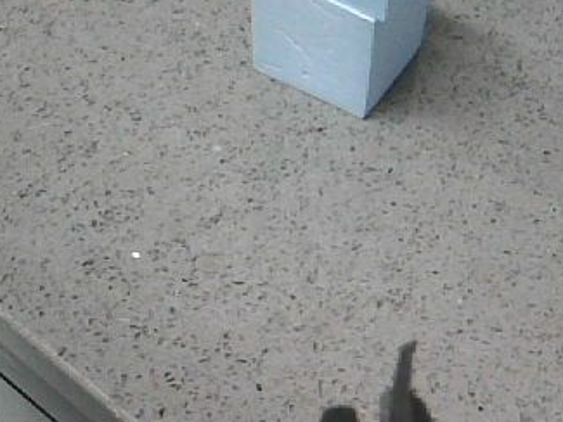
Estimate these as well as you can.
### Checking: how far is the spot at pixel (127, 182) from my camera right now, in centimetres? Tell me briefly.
The spot at pixel (127, 182) sits about 36.8 cm away.

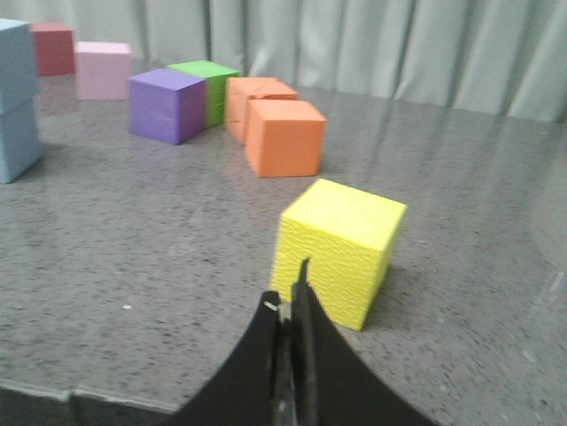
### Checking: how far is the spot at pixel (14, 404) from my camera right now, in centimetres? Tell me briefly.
The spot at pixel (14, 404) sits about 20.6 cm away.

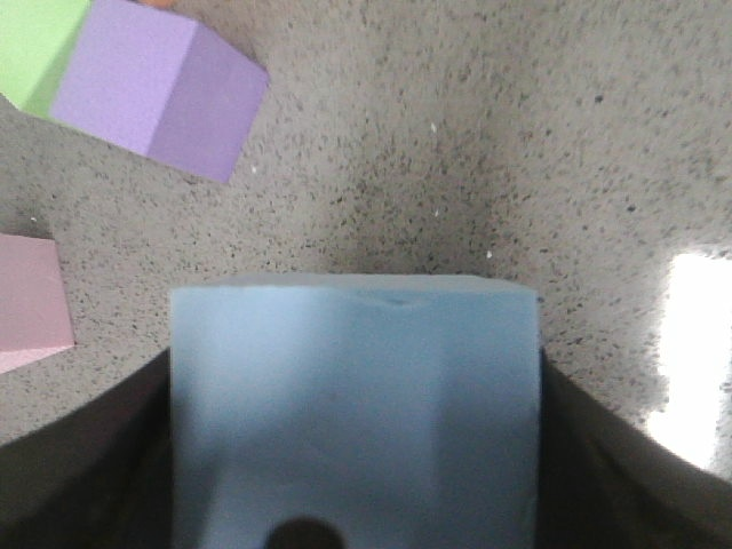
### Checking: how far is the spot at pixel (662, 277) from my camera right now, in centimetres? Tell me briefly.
The spot at pixel (662, 277) sits about 21.5 cm away.

